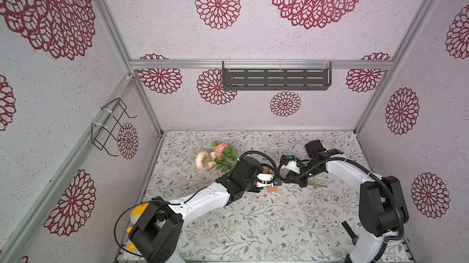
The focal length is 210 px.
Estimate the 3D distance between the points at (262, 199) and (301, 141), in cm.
43.8
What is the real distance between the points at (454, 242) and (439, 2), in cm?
83.9
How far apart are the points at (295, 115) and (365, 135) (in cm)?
43.4
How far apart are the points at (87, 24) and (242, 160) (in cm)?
71.4
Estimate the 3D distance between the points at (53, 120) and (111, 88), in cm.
30.7
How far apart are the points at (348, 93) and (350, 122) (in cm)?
21.2
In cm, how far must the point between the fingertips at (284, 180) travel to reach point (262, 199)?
13.9
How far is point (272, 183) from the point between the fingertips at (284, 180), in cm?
18.9
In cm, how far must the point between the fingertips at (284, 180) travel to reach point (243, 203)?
21.2
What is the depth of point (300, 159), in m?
0.836
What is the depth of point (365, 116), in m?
1.178
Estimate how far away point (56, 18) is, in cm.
60.8
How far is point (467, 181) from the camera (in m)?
0.658
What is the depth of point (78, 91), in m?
0.686
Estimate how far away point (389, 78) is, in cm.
98.7
